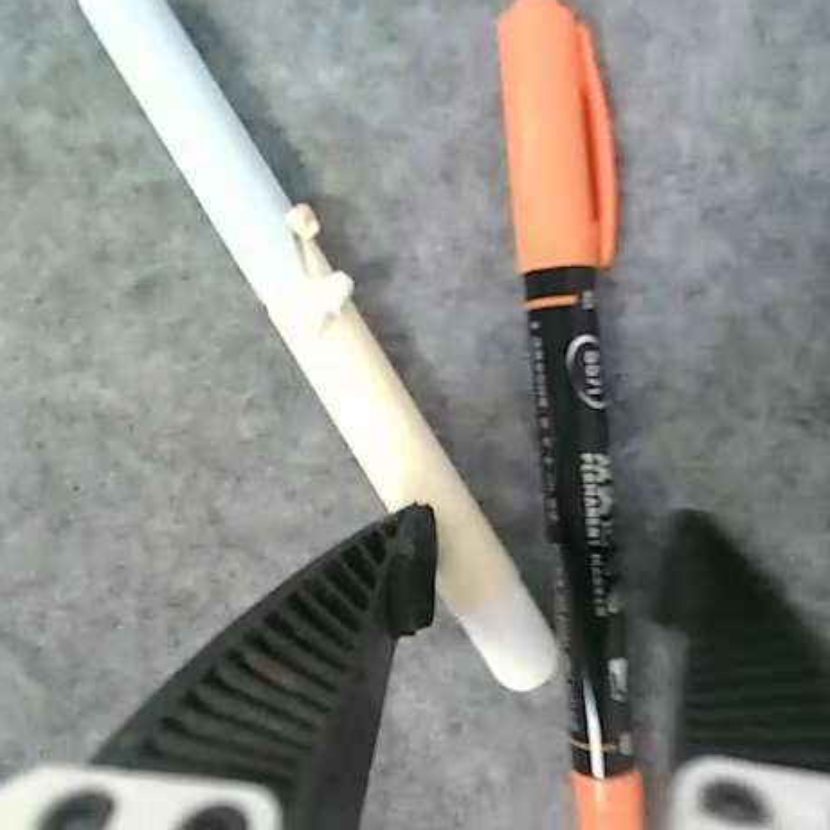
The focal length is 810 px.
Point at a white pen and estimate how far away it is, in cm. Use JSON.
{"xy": [296, 281], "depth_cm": 12.5}
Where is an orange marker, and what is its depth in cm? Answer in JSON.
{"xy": [566, 326], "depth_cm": 12.1}
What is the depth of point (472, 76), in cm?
13.2
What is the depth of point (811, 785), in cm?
7.4
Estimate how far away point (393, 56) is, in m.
0.133
